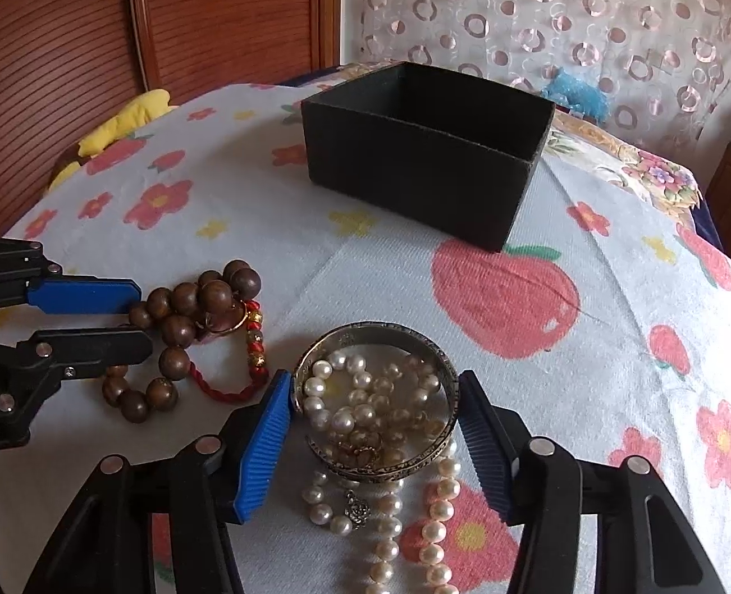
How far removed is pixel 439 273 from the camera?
166mm

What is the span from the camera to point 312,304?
154 millimetres

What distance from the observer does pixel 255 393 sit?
4.93 inches

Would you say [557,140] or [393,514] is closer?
[393,514]

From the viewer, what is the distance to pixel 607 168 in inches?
32.46

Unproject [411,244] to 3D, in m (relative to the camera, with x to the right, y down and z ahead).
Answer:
(0.024, -0.027, 0.178)

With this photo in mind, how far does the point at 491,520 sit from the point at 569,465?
4.9cm

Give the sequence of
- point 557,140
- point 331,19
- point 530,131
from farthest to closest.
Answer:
point 331,19
point 557,140
point 530,131

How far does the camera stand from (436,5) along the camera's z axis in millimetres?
1429

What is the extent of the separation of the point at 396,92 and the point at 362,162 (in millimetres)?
111

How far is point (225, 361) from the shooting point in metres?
0.13

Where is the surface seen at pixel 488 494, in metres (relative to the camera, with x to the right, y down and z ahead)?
(0.032, 0.053, 0.077)

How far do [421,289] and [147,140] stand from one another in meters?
0.33

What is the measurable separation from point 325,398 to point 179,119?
35.9 centimetres

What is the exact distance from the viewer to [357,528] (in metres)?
0.09

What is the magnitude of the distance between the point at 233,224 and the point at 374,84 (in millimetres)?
141

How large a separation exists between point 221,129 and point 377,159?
0.20 meters

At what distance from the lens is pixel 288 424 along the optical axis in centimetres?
11.0

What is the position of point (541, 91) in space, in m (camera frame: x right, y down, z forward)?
(0.983, -1.154, 1.509)

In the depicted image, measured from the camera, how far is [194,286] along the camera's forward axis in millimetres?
132

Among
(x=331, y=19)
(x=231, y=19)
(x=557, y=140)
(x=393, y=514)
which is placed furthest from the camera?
(x=331, y=19)

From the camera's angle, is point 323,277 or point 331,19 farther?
point 331,19

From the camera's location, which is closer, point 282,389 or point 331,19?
point 282,389
